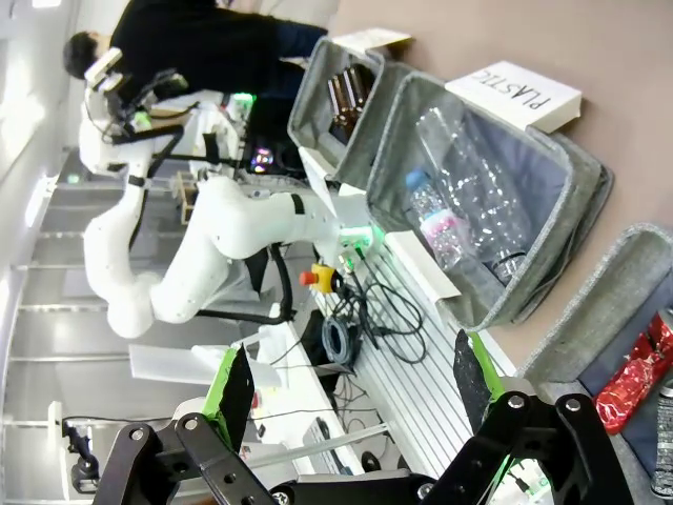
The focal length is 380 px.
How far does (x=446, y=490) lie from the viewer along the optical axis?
0.227 feet

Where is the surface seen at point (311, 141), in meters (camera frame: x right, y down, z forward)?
(-0.051, -0.246, 0.777)

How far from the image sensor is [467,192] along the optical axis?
0.492 m

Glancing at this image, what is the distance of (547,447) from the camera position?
88 mm

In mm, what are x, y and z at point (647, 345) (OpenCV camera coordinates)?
(287, 80, 265)

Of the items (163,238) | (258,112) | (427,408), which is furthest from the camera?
(163,238)

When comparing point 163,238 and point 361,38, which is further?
point 163,238

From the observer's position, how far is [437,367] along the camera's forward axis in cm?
75.0

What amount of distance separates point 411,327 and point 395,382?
0.490 feet

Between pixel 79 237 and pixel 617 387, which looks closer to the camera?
pixel 617 387

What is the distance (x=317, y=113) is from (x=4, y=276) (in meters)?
3.263

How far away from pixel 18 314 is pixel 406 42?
3.667m

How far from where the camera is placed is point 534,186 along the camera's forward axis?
0.405 meters

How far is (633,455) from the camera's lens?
0.904 ft

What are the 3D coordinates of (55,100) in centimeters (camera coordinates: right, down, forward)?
(-320.8, -181.5, 328.1)

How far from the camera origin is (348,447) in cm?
84.8

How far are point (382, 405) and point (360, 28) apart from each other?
885 mm

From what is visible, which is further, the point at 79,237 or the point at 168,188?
the point at 168,188

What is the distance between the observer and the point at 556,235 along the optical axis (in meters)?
0.320

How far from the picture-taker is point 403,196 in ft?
1.919

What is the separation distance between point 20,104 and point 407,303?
11.692 feet

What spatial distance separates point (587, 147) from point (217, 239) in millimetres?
645

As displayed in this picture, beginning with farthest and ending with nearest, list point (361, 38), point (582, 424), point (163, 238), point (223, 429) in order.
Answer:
1. point (163, 238)
2. point (361, 38)
3. point (223, 429)
4. point (582, 424)
